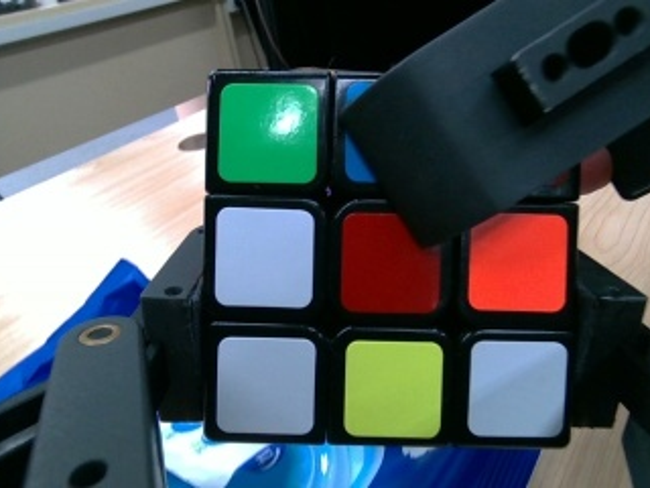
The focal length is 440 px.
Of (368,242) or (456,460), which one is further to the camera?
(456,460)

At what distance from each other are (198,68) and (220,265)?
1.809 m

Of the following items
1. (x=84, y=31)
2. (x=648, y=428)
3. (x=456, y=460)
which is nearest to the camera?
(x=648, y=428)

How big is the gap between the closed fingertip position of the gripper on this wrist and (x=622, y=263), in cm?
19.6

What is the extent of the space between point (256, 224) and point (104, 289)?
0.568 feet

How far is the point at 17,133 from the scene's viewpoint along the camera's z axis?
128.5cm

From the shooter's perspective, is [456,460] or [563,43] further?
[456,460]

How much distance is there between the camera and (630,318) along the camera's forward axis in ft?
0.232

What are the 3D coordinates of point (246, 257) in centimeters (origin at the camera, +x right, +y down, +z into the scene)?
(-1.3, 0.2, 7.3)

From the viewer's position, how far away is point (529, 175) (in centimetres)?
7.2

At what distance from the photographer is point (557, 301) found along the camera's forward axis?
72 mm

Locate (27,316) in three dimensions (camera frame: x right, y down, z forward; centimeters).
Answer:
(-18.2, 4.4, 26.5)

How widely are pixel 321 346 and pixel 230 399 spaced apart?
1.8cm

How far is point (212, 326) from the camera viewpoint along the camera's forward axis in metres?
0.074

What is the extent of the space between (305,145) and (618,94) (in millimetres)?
51

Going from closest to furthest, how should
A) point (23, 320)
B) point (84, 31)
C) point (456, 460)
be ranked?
point (456, 460)
point (23, 320)
point (84, 31)

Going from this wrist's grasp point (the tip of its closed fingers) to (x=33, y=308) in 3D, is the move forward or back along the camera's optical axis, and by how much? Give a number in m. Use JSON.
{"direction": "forward", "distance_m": 0.158}

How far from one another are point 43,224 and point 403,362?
0.377 m

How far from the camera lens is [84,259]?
30.9 centimetres

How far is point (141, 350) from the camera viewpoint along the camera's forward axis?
2.58 inches

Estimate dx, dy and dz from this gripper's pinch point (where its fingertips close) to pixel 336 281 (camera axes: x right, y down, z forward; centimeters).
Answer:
(-0.8, 0.0, -3.9)

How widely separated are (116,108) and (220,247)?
1646 mm

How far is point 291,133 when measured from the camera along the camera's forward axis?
0.071 meters

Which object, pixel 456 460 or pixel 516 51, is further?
pixel 456 460

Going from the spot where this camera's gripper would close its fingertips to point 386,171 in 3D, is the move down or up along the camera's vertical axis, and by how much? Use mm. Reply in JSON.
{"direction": "up", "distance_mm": 18}

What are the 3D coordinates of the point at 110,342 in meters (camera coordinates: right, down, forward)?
(-0.033, 0.015, 0.067)

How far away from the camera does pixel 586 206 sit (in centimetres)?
28.2
